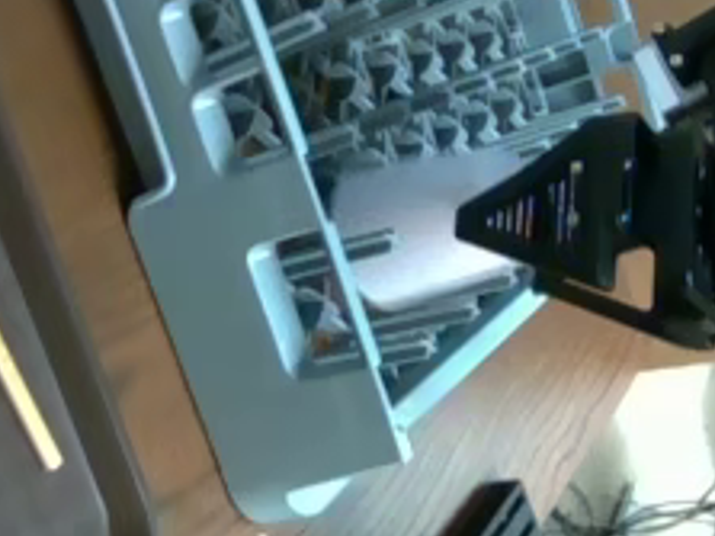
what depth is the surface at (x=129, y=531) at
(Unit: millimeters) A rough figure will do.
approx. 432 millimetres
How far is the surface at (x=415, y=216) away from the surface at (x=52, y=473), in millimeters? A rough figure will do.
approx. 216 millimetres
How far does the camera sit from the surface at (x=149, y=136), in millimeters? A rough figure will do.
approx. 456 millimetres
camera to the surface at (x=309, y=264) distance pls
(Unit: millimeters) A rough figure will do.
approx. 449 millimetres
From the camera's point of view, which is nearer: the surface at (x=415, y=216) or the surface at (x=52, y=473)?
the surface at (x=52, y=473)
